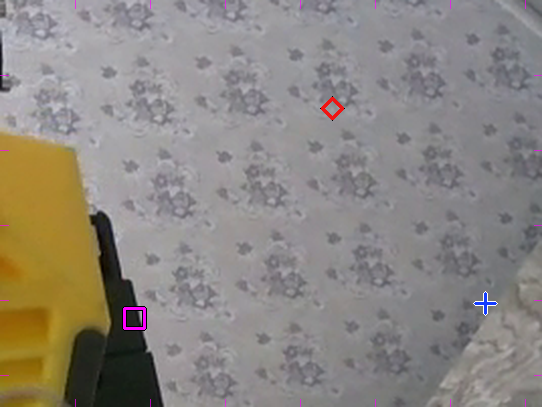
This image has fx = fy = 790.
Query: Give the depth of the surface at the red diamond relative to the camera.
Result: 77.4 centimeters
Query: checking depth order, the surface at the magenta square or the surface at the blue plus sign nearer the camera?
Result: the surface at the magenta square
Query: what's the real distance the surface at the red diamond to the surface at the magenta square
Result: 60.2 centimeters
